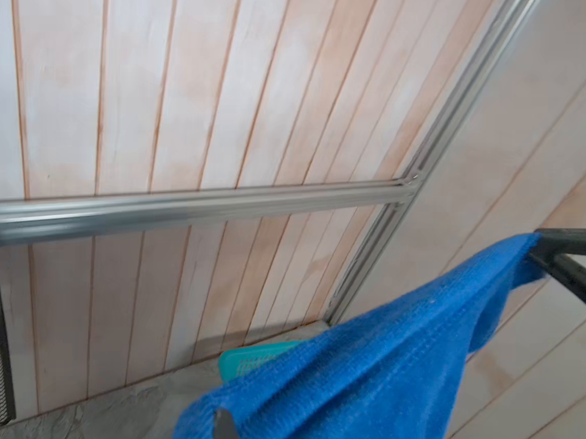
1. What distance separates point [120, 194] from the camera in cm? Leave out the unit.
39.0
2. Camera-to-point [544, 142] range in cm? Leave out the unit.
67.7
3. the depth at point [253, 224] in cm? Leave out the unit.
58.9
